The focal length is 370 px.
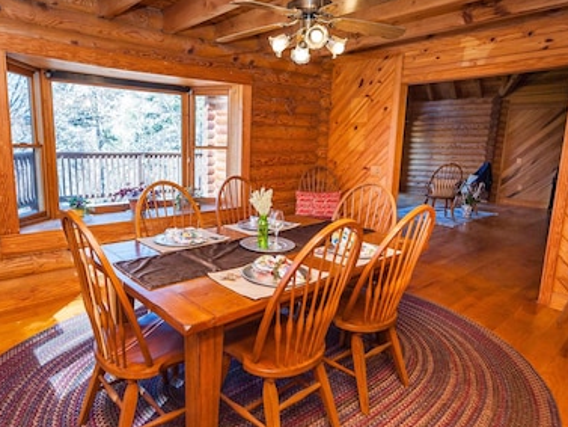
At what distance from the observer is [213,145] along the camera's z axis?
414cm

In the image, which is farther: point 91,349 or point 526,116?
point 526,116

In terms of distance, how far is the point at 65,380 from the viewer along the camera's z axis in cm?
200

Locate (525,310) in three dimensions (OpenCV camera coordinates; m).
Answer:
(1.98, 0.81, 3.45)

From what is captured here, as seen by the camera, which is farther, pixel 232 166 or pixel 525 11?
pixel 232 166

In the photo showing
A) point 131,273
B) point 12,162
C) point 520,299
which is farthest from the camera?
point 520,299

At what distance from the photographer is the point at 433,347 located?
107 inches

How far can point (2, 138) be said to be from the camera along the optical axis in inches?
95.9

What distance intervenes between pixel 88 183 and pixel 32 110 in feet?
3.71

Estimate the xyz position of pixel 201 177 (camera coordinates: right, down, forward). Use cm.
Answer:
(-101, -43, 423)

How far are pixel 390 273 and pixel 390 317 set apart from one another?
11.3 inches

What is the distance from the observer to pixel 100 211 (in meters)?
3.70

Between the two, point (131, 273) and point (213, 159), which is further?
point (213, 159)

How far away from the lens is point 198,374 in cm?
140

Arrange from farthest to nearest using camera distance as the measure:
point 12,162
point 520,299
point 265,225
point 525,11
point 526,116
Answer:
1. point 526,116
2. point 520,299
3. point 525,11
4. point 12,162
5. point 265,225

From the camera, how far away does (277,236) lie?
2452 millimetres

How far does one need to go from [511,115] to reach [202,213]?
8.48m

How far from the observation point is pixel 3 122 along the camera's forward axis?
2.43m

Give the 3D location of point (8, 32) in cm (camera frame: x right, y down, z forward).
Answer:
(-199, -130, 236)

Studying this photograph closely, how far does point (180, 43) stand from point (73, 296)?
2.49 meters

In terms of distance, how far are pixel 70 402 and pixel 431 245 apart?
180 inches

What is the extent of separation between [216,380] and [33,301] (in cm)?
228

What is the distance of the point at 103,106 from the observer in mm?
3798
